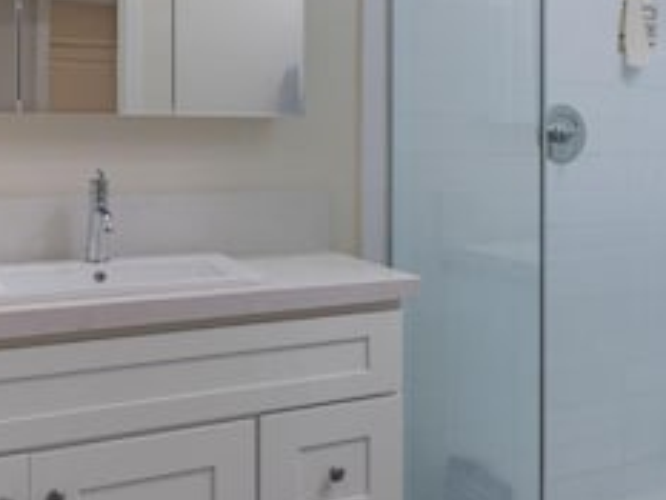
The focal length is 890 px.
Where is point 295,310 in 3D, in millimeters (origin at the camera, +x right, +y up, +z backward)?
(-60, -110, -1788)

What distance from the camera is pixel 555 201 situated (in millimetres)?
2178

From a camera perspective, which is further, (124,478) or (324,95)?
(324,95)

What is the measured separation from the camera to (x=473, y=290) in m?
2.17

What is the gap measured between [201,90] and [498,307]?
865 mm

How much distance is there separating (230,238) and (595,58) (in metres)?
1.08

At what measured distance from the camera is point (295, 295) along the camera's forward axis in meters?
1.78

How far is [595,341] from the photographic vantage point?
7.83 feet

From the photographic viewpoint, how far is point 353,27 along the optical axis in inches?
91.2

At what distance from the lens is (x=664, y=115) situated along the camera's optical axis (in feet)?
8.06

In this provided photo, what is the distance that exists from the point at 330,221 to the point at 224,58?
0.49 m

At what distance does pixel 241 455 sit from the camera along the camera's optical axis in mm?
1771

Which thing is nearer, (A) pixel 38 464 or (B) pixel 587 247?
(A) pixel 38 464

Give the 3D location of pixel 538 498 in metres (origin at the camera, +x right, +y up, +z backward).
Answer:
(0.47, -0.56, -2.04)

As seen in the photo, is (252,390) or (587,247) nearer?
(252,390)

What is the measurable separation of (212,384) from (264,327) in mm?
135

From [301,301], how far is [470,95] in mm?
695

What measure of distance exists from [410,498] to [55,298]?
1.08 meters

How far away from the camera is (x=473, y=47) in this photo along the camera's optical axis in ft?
6.89

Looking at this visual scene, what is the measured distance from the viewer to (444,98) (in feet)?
7.23

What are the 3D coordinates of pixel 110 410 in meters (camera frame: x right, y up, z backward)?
(-0.37, -0.27, -1.69)
